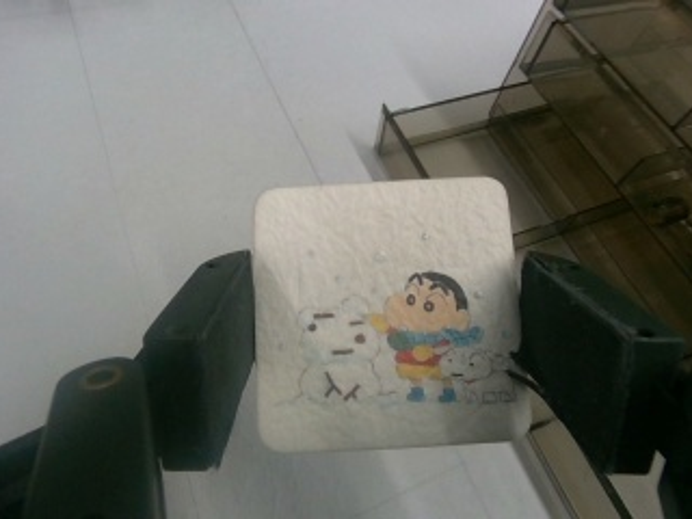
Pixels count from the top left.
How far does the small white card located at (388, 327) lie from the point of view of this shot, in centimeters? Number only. 8.7
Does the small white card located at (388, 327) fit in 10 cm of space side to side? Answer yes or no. yes
